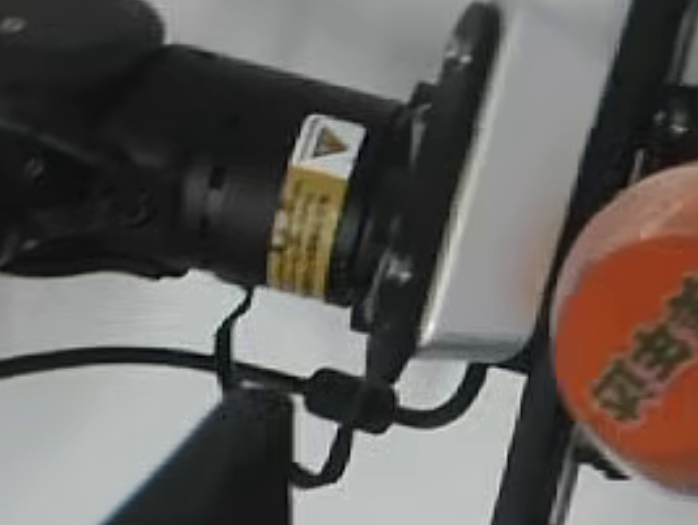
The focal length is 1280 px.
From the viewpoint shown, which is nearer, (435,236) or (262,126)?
(435,236)

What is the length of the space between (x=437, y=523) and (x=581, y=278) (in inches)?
10.93

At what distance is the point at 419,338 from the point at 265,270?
8.4cm

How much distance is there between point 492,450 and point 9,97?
0.200 m

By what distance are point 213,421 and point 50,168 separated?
0.685ft

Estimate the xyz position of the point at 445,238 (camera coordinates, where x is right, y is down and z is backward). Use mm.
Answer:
(18, -4, -242)

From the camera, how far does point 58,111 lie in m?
0.303

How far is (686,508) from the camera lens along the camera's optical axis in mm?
393

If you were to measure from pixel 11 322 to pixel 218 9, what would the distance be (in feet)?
0.471

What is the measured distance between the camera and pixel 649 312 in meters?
0.160

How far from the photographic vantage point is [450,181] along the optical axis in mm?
245

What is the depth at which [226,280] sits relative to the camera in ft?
1.097

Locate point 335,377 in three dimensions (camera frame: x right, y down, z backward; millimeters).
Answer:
(-3, 33, -372)

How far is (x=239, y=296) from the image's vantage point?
46.2 centimetres

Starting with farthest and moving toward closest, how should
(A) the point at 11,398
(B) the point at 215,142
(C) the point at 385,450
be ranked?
(A) the point at 11,398 → (C) the point at 385,450 → (B) the point at 215,142

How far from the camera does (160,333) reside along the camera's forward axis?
47.7 cm

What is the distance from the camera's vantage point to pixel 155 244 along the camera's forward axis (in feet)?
1.069

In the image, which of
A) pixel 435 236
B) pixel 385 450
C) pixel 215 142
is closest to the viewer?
pixel 435 236

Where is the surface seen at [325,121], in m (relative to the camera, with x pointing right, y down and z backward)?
(-0.006, -0.034, -0.314)

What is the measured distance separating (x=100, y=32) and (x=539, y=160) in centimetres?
12.8

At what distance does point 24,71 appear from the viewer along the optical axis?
11.85 inches

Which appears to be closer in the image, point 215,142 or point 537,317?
point 537,317

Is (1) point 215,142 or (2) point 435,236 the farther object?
(1) point 215,142
